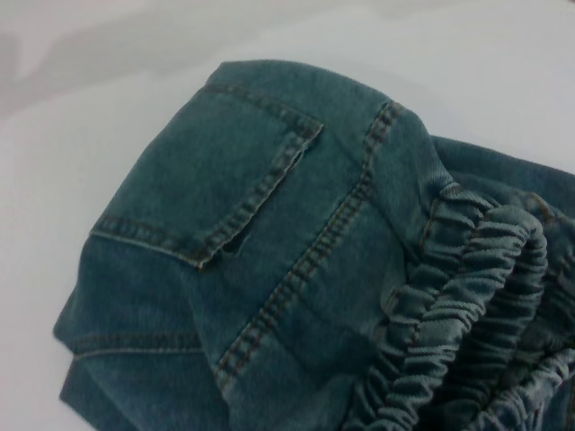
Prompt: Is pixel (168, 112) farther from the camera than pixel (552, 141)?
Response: Yes.

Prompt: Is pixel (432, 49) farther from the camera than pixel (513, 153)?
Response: Yes.

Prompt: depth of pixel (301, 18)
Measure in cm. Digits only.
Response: 38.2

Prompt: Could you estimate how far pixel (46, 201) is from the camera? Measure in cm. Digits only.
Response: 34.3

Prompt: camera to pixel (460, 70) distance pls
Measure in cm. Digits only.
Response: 33.7

